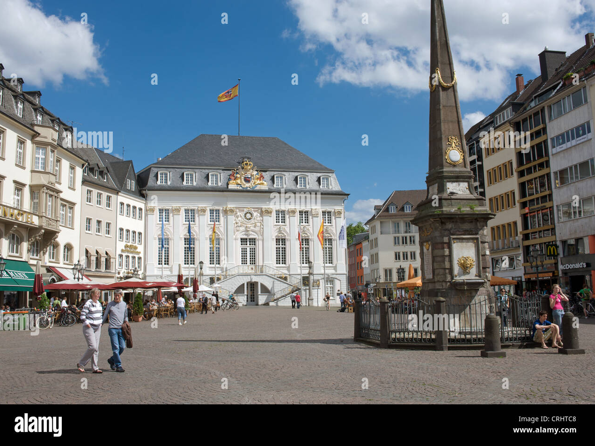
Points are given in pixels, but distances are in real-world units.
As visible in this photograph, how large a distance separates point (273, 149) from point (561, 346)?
2313 inches

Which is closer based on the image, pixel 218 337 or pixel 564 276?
pixel 218 337

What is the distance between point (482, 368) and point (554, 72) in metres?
47.8

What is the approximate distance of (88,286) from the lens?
29629mm

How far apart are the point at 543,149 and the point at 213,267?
3609cm

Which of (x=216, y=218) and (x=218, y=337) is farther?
(x=216, y=218)

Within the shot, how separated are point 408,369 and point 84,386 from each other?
580 cm

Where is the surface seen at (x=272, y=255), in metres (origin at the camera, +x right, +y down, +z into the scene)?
(-2.88, 3.80, 64.55)

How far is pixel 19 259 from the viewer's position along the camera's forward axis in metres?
34.8

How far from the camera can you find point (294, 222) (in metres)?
65.4

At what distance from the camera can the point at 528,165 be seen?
4814 cm

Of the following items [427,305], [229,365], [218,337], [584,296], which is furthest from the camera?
[584,296]

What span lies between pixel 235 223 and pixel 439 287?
165ft

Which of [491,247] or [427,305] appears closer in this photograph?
[427,305]

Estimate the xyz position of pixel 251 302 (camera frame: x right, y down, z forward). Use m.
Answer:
(-5.15, 8.93, 62.39)

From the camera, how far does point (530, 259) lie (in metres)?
46.3

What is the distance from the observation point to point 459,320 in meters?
14.4

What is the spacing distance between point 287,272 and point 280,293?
3.44 metres

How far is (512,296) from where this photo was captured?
14968 mm

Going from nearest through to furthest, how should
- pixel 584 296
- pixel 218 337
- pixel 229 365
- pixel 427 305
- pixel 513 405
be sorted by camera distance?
pixel 513 405
pixel 229 365
pixel 427 305
pixel 218 337
pixel 584 296

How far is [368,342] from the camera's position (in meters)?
15.6

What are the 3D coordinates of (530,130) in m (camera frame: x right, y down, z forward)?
(20.07, -7.98, 47.95)

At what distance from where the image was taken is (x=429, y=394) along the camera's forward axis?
7.94 m
